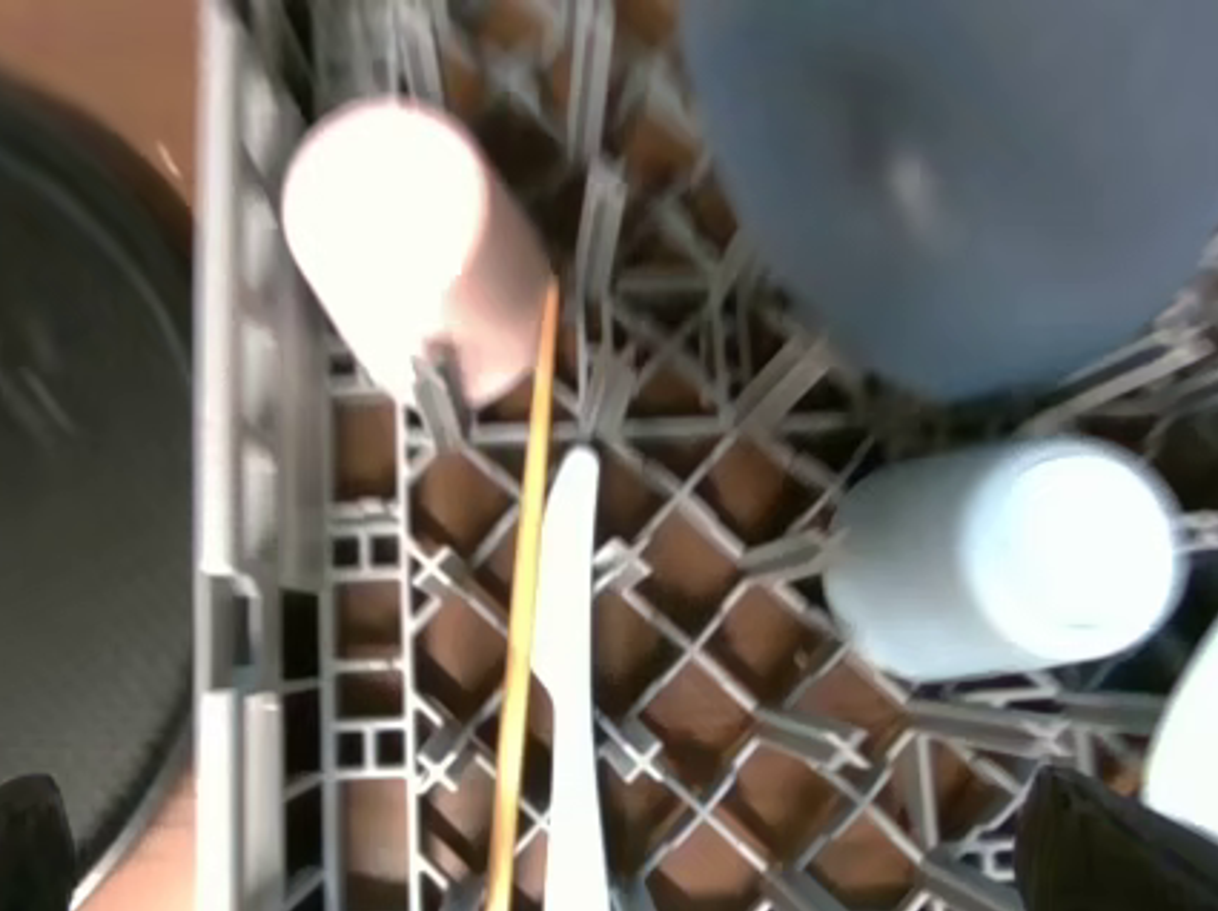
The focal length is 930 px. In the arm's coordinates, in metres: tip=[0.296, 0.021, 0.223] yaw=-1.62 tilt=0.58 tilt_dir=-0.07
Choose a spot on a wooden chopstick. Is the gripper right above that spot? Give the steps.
Wooden chopstick: pixel (511, 734)
Where the gripper would land: (535, 715)
Gap right in the picture ≈ -0.007 m
Gap up in the picture ≈ -0.004 m
Picture right, in the arm's axes = (cos(yaw), sin(yaw)) = (cos(-1.62), sin(-1.62)) = (-0.049, -0.999)
Picture up, in the arm's axes = (-sin(yaw), cos(yaw)) = (0.999, -0.049)
Move = gap right × picture right + gap up × picture up = -0.007 × (-0.049, -0.999) + (-0.004) × (0.999, -0.049) = (-0.004, 0.007) m
Goal = tip + move = (0.296, 0.021) + (-0.004, 0.007) = (0.292, 0.028) m
Distance to move = √((-0.004)² + 0.007²) = 0.008 m
Lined up (within 0.02 m)? 0.008 < 0.02, so yes
